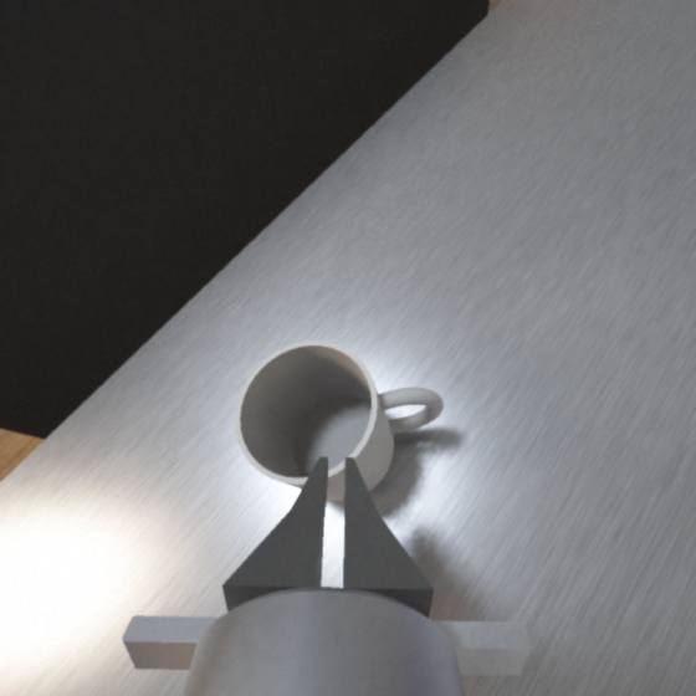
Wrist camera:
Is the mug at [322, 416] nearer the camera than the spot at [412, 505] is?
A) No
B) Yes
A
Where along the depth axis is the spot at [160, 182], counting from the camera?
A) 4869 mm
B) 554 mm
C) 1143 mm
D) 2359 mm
B
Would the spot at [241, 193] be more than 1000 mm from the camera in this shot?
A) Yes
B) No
B
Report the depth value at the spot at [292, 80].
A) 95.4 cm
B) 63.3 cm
B
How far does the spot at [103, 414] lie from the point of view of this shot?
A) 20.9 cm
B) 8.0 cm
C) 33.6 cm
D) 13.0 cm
C
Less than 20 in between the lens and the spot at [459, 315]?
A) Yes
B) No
A
